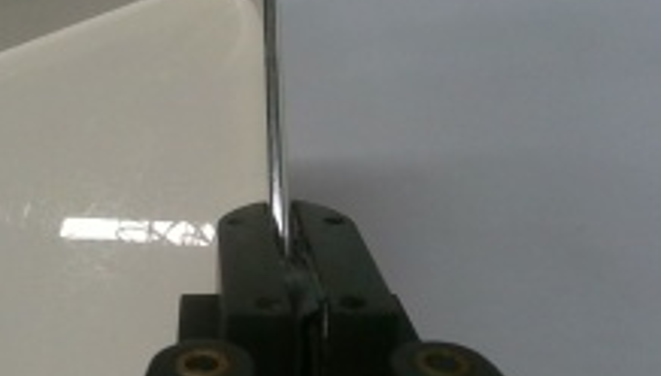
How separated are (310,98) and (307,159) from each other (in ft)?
0.069

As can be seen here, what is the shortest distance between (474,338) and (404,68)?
0.082 m

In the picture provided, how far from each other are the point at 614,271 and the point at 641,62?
0.180 feet

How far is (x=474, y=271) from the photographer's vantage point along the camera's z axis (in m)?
0.167

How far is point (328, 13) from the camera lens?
0.219 meters

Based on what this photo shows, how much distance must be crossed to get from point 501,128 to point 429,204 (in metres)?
0.027

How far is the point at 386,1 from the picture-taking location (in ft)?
0.701

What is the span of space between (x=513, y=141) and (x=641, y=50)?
0.121 ft

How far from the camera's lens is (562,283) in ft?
0.523

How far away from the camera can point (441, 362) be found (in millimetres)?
75

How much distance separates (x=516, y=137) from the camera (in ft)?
0.586

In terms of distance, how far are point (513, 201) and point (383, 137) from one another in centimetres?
4.0

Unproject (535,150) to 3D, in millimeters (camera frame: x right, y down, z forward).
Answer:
(50, -9, 176)

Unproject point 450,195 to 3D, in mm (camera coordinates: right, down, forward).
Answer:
(30, 2, 177)

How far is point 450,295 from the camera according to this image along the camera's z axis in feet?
0.545

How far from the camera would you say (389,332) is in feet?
0.258

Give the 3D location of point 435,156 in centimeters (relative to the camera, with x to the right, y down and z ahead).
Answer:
(2.7, -0.8, 18.4)

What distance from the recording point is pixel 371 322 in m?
0.078
